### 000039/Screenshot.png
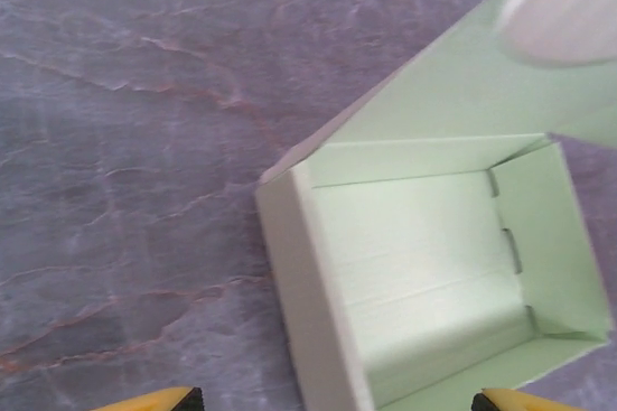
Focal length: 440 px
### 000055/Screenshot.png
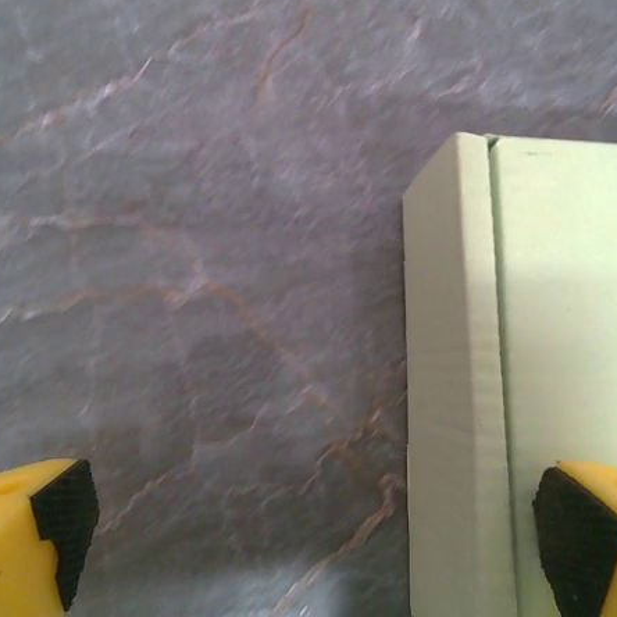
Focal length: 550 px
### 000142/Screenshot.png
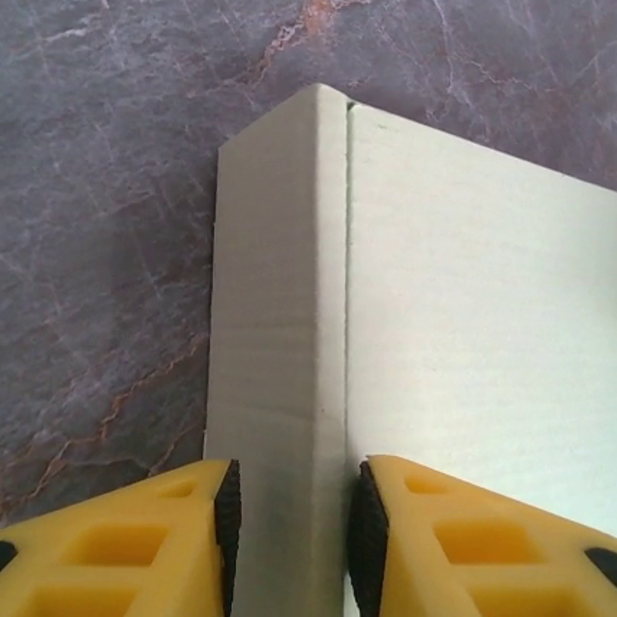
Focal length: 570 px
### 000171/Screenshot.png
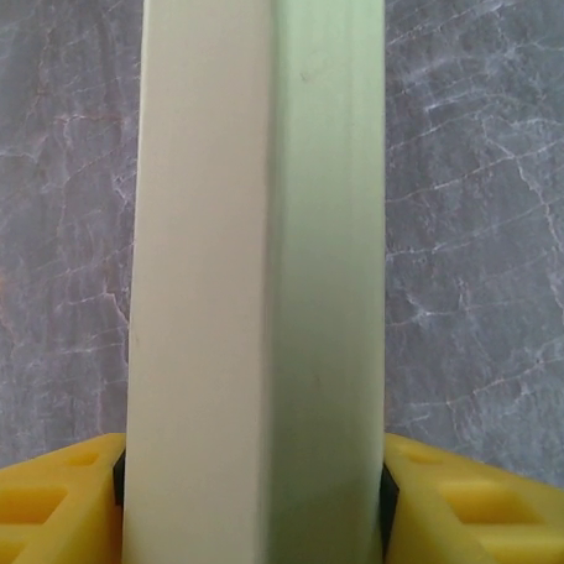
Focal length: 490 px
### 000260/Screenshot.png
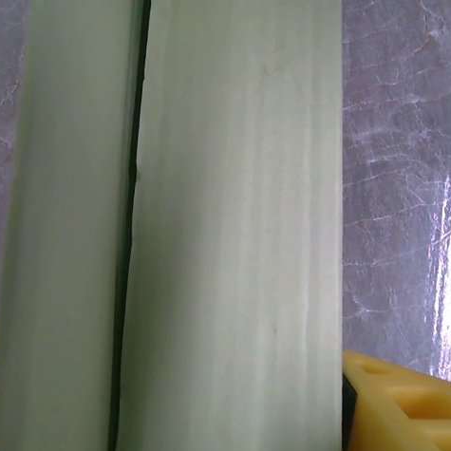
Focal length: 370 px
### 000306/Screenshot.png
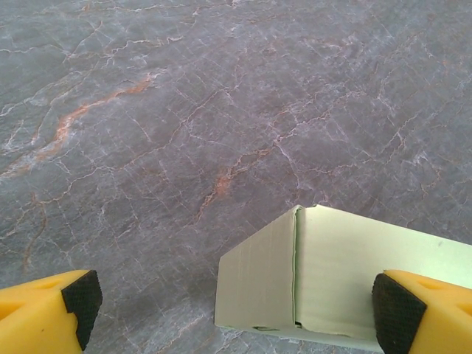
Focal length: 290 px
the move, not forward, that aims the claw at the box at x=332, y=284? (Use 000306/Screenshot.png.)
0.031 m to the right, 0.001 m up
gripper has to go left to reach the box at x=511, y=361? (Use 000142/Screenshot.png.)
No
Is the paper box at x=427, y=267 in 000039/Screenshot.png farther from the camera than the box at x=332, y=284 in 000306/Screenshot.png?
Yes
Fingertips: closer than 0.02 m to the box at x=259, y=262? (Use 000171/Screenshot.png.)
No
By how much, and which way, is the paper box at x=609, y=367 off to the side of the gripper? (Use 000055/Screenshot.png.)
0.055 m to the right
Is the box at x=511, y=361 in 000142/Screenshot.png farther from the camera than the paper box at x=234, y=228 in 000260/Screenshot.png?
Yes
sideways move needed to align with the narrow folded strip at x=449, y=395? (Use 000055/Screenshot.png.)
0.026 m to the right
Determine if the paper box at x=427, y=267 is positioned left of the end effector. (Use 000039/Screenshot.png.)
No
